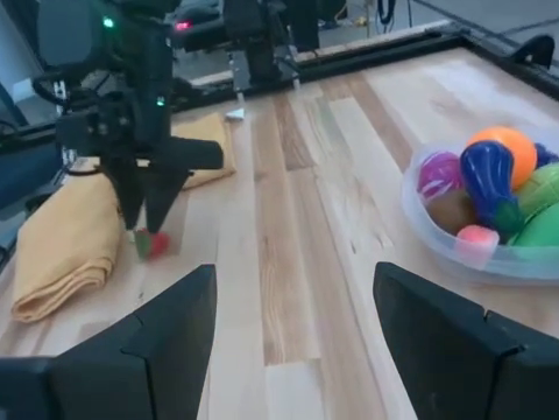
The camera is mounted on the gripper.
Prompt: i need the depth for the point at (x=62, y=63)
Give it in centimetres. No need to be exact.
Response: ~29 centimetres

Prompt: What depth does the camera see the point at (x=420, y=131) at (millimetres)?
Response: ~512 millimetres

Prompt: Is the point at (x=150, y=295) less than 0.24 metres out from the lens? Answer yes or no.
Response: No

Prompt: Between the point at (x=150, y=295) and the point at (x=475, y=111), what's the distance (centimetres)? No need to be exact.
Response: ~48 centimetres

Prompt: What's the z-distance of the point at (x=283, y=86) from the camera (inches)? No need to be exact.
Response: ~28 inches

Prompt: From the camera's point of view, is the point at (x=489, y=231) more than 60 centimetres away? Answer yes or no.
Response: No

